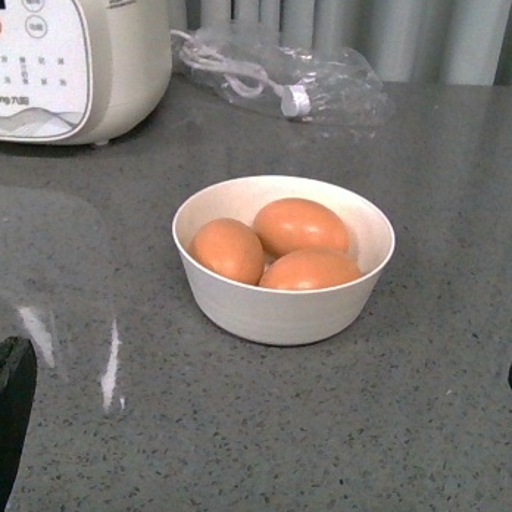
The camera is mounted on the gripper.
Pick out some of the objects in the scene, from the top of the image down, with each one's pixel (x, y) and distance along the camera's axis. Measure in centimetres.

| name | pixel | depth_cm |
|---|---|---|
| clear plastic bag | [250, 66] | 64.7 |
| white power cable | [247, 80] | 64.7 |
| brown egg | [289, 224] | 33.6 |
| brown egg | [228, 247] | 30.9 |
| brown egg | [314, 268] | 28.9 |
| white bowl | [253, 314] | 28.6 |

